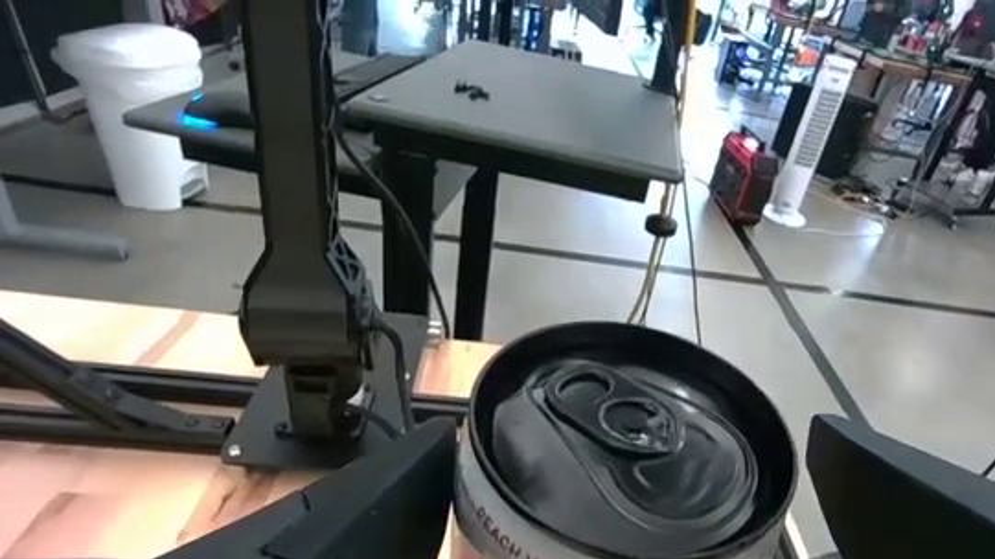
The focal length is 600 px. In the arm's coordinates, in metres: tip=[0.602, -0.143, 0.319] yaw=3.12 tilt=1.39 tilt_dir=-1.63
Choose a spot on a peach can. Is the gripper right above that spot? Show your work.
Peach can: at (617, 497)
Spot straight below the gripper: (640, 435)
Gap right in the picture ≈ -0.007 m
Gap up in the picture ≈ -0.021 m
Picture right, in the arm's axes = (cos(yaw), sin(yaw)) = (cos(3.12), sin(3.12)) = (-1.000, 0.022)
Picture up, in the arm's axes = (-sin(yaw), cos(yaw)) = (-0.022, -1.000)
Move = gap right × picture right + gap up × picture up = -0.007 × (-1.000, 0.022) + (-0.021) × (-0.022, -1.000) = (0.007, 0.021) m
Goal = tip + move = (0.602, -0.143) + (0.007, 0.021) = (0.609, -0.122) m
Length of the move = √(0.007² + 0.021²) = 0.022 m
Lined up (within 0.02 m)? 0.022 ≥ 0.02, so no
